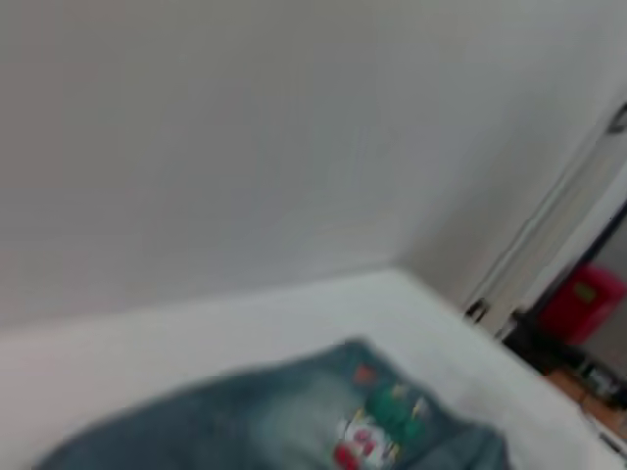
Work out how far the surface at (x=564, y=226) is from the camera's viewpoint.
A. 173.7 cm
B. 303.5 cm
A
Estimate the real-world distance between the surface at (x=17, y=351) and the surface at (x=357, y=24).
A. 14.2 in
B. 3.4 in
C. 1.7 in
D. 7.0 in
A
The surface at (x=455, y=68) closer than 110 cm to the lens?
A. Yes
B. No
A
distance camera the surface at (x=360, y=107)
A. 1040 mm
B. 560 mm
B
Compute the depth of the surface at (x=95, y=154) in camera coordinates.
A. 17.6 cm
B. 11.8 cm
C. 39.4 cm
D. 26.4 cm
C
